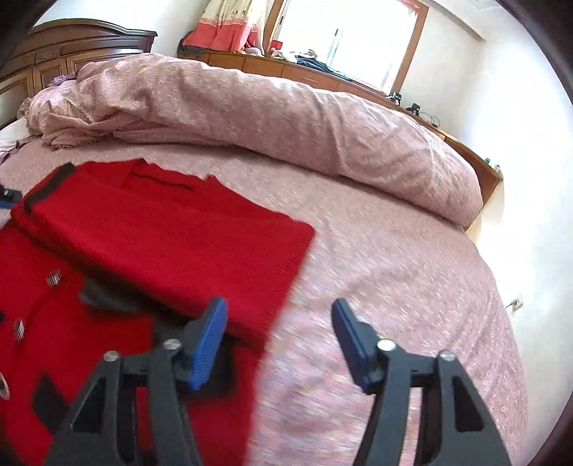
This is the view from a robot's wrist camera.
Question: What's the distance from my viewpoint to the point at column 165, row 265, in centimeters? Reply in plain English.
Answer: The depth of the point at column 165, row 265 is 14.2 centimeters.

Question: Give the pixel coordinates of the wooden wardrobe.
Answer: This image doesn't seem to have a wooden wardrobe in it.

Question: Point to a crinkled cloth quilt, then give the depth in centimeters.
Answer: column 287, row 111, 32.7 centimeters

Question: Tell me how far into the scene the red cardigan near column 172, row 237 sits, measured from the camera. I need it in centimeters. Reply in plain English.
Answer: In this image, the depth of the red cardigan near column 172, row 237 is roughly 16.9 centimeters.

